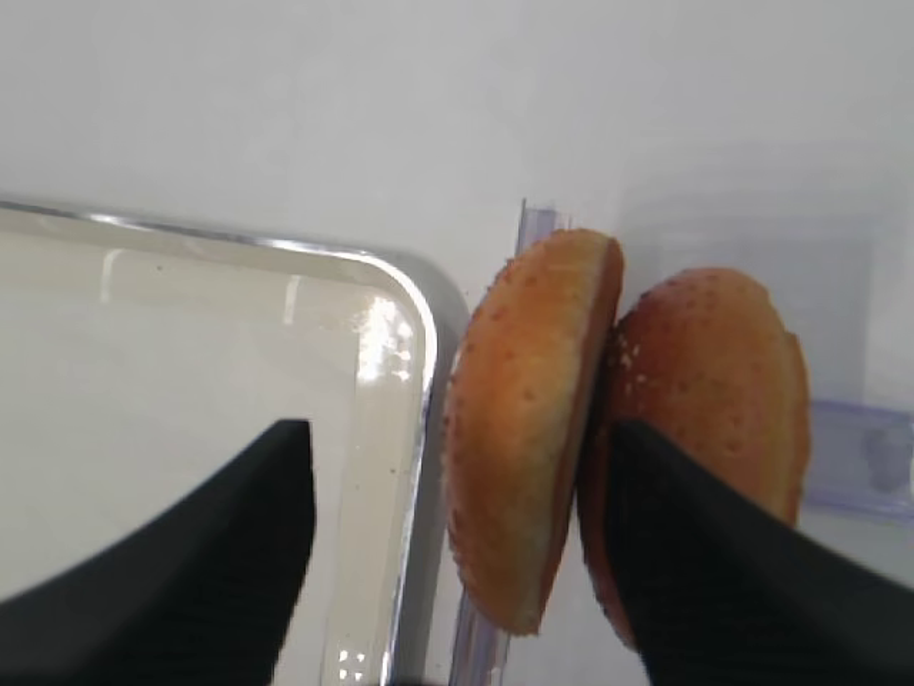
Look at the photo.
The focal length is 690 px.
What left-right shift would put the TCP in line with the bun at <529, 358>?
Right by 1.3 cm.
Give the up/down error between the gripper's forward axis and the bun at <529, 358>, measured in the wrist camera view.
Up by 1.5 cm.
